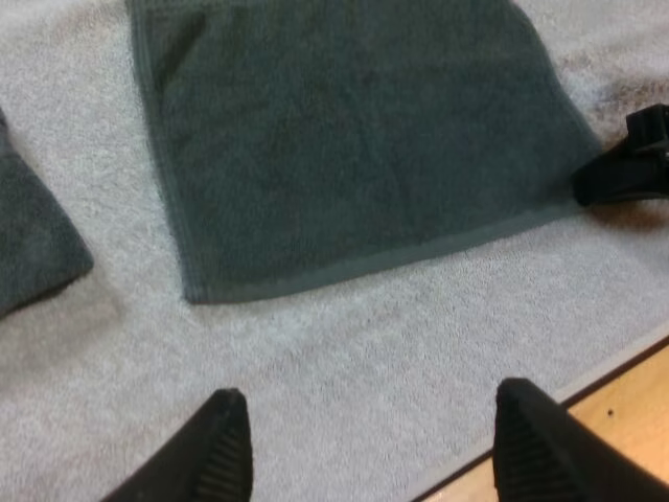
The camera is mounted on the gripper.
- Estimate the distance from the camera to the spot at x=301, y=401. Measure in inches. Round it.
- 14 in
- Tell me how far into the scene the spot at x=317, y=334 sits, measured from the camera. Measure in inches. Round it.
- 15 in
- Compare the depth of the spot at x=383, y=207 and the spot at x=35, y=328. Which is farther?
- the spot at x=383, y=207
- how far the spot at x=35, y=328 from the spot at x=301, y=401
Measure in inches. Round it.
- 6 in
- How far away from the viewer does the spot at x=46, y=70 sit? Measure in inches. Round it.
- 16 in
